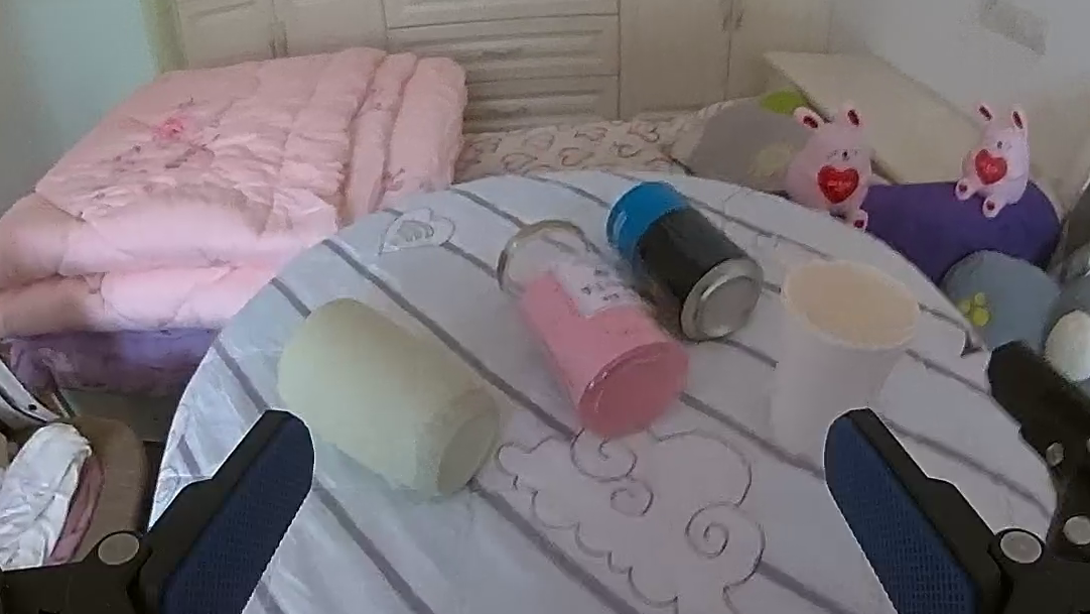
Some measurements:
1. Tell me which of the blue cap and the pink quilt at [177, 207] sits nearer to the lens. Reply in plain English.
The blue cap is closest.
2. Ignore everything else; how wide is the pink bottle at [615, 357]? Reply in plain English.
About 6.1 cm.
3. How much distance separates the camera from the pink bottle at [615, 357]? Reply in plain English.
It's roughly 31.2 cm from the lens.
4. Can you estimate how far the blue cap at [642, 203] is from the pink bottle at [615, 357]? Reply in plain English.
About 15.9 cm, straight-line.
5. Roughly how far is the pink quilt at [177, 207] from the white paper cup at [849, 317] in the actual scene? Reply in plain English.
Roughly 98.3 cm.
